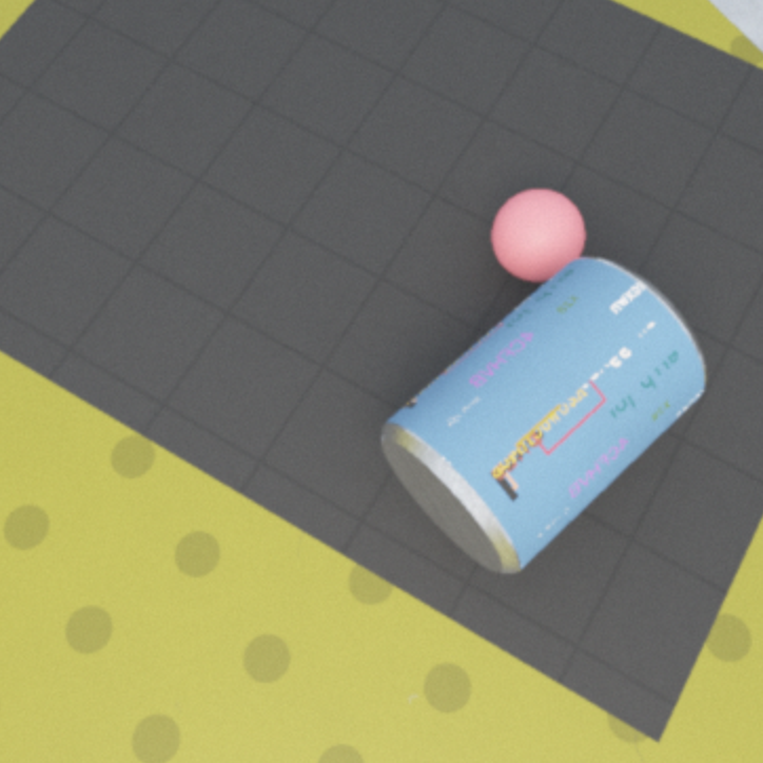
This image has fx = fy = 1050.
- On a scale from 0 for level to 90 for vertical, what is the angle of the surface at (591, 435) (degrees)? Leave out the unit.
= 37
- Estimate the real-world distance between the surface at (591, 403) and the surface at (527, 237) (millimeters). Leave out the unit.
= 93
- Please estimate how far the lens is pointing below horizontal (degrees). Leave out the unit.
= 70
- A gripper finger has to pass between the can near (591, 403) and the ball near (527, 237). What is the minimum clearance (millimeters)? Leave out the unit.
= 8
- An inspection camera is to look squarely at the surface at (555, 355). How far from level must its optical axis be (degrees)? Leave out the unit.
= 79
